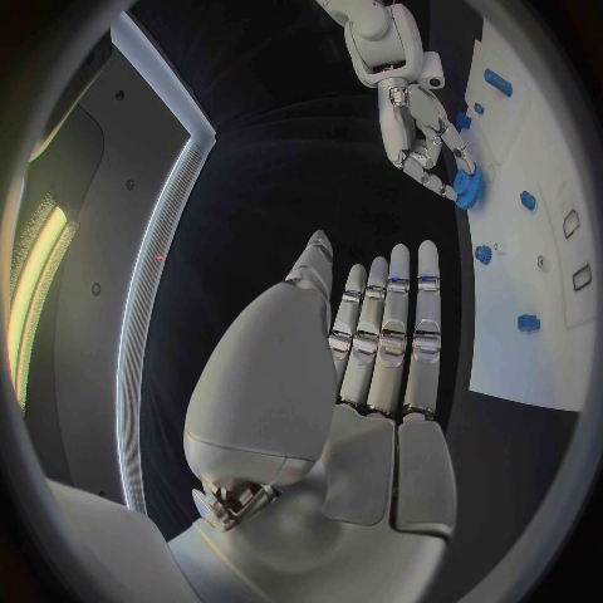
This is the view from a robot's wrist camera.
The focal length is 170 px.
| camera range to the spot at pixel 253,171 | 34.3 in. |
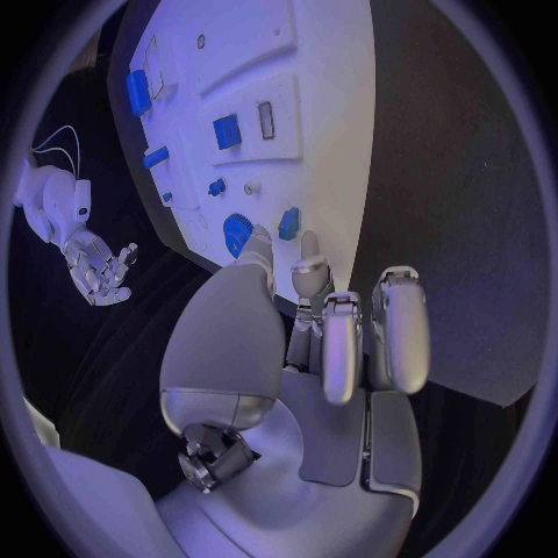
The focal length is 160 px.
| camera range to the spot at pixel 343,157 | 3.9 in. |
